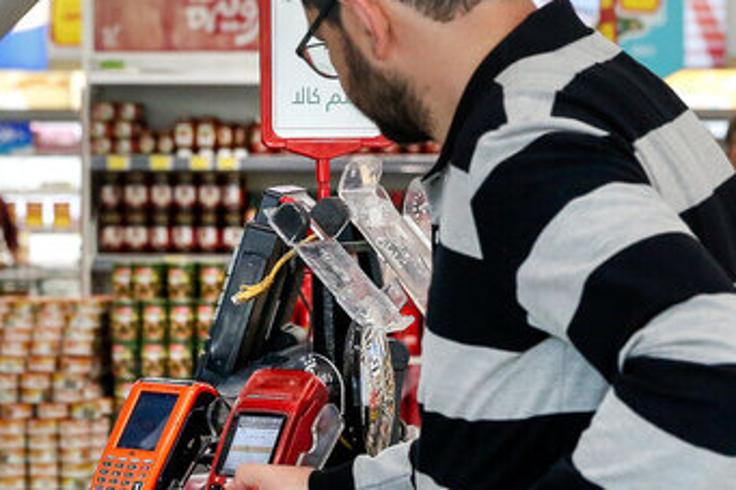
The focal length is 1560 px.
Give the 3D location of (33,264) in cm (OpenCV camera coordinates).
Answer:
(-255, 15, 1182)

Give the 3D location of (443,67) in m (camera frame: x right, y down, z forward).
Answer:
(0.07, -0.16, 1.43)

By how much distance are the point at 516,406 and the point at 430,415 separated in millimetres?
87

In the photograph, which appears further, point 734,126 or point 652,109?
point 734,126

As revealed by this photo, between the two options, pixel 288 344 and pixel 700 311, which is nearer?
pixel 700 311

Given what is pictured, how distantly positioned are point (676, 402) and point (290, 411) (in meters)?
0.62

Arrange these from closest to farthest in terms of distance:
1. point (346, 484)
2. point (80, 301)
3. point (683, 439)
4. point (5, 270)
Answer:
point (683, 439) < point (346, 484) < point (80, 301) < point (5, 270)

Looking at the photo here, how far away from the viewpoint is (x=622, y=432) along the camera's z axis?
123cm

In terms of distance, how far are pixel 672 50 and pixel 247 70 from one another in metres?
4.40

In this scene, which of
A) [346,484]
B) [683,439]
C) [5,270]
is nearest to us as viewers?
[683,439]

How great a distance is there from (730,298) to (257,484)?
0.63 meters

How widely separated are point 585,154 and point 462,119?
0.51ft

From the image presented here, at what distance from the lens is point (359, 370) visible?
6.26ft

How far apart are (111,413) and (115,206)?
223 cm

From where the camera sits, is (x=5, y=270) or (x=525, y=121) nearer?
(x=525, y=121)

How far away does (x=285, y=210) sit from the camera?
1.79 meters

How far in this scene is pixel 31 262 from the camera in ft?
38.8

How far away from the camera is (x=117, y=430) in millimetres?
1768

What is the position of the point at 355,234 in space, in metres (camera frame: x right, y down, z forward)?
(-0.02, -0.01, 1.92)

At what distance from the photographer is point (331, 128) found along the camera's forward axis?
8.45 feet

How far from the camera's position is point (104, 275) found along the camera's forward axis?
6.87 meters

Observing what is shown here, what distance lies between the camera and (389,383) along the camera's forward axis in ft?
6.35

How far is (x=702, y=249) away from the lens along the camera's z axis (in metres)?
1.27
